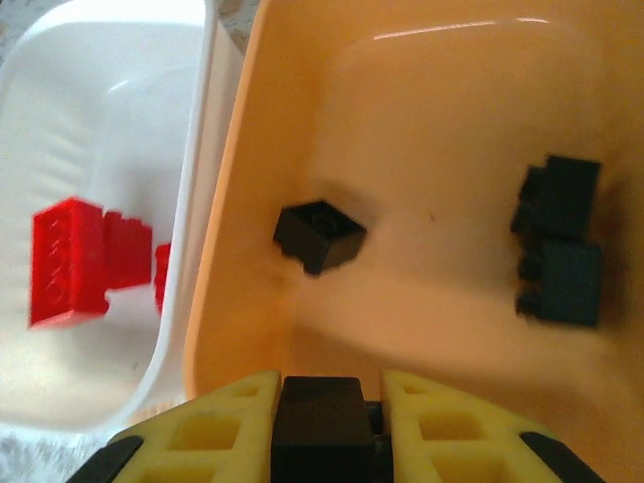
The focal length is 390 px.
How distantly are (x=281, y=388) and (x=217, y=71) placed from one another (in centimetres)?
16.5

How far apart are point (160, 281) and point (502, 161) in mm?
187

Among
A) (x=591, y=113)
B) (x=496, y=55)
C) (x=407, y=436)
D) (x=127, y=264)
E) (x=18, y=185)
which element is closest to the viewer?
(x=407, y=436)

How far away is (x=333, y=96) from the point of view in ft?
0.739

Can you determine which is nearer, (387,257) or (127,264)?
(387,257)

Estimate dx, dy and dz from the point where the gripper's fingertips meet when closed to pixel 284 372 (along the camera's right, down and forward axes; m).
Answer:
(-0.022, 0.031, 0.104)

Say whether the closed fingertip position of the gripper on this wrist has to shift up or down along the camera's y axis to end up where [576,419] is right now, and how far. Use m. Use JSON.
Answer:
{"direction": "down", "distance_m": 0.034}

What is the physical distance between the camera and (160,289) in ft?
0.700

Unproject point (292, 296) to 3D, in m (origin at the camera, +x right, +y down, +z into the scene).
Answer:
(-0.017, 0.029, 0.204)

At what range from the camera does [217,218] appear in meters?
0.159

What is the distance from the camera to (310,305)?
0.203m

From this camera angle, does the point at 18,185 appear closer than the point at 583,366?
No

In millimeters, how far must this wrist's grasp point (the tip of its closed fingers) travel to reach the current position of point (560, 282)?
100

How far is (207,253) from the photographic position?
157mm

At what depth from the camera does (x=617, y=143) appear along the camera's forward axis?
0.156 meters

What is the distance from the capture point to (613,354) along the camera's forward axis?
0.464 feet

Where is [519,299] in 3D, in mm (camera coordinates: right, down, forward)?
(79, 24, 159)

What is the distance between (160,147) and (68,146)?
72 mm

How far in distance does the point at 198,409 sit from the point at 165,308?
0.321 feet

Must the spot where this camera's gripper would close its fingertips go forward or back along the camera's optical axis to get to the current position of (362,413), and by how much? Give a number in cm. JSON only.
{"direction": "back", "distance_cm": 2.2}

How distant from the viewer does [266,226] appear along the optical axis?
188mm

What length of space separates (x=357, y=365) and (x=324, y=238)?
6.5cm

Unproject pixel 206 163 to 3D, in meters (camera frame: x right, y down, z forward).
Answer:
(-0.055, -0.036, 0.182)

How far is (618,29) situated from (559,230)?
91 millimetres

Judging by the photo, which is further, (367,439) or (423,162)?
(423,162)

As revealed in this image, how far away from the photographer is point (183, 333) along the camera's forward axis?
162mm

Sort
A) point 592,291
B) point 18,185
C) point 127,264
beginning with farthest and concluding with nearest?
point 18,185
point 127,264
point 592,291
